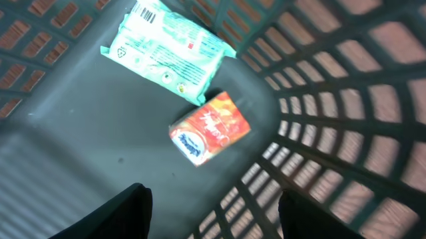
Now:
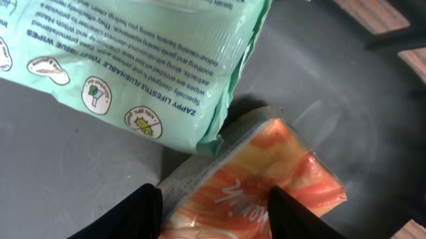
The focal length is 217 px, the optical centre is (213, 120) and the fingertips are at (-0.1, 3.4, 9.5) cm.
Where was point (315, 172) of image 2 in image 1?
[239, 115]
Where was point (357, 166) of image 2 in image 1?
[258, 124]
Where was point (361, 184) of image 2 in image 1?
[259, 132]
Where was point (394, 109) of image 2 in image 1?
[269, 101]
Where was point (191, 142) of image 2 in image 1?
[195, 95]
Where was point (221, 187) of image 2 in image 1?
[203, 113]
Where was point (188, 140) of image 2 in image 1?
[194, 94]
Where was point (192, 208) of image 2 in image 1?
[191, 119]
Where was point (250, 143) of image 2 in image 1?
[216, 98]
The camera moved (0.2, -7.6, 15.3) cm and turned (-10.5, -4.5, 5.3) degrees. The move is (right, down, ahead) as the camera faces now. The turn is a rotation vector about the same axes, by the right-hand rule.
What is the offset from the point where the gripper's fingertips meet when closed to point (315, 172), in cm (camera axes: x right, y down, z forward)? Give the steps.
Match in image 1: (239, 115)
Lens distortion: small
With the camera's turn undone = (239, 115) rotated by (10.5, 4.5, -5.3) degrees = (255, 71)
Disparity in y = 71 - 172 = -101 px
Pixels from centre = 71 - 120 = -49 px
Depth = (focal length · move down - pixels from centre · move ahead) / disparity = (217 · (-7.6) - (-49) · 15.3) / (-101) = (-1649.2 - (-749.7)) / (-101) = -899.5 / (-101) = 8.9 cm
Right of the camera = (x - centre x) · depth / focal length = (315 - 213) · 8.9 / 217 = 4.2 cm
Down from the camera = (y - centre y) · depth / focal length = (172 - 120) · 8.9 / 217 = 2.1 cm
From the fingertips = (right, down, depth) - fingertips = (4.2, 2.1, 8.9) - (-0.1, 3.4, 9.5) = (4.3, -1.3, -0.6) cm
Between the fingers? maybe
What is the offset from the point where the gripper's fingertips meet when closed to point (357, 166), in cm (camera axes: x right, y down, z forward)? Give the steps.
Match in image 1: (258, 124)
Lens distortion: small
With the camera's turn undone = (258, 124) rotated by (10.5, 4.5, -5.3) degrees = (275, 78)
Disparity in y = 78 - 166 = -88 px
Pixels from centre = 78 - 120 = -42 px
Depth = (focal length · move down - pixels from centre · move ahead) / disparity = (217 · (-7.6) - (-42) · 15.3) / (-88) = (-1649.2 - (-642.6)) / (-88) = -1006.6 / (-88) = 11.4 cm
Right of the camera = (x - centre x) · depth / focal length = (357 - 213) · 11.4 / 217 = 7.6 cm
Down from the camera = (y - centre y) · depth / focal length = (166 - 120) · 11.4 / 217 = 2.4 cm
From the fingertips = (right, down, depth) - fingertips = (7.6, 2.4, 11.4) - (-0.1, 3.4, 9.5) = (7.7, -1.0, 1.9) cm
Between the fingers? no
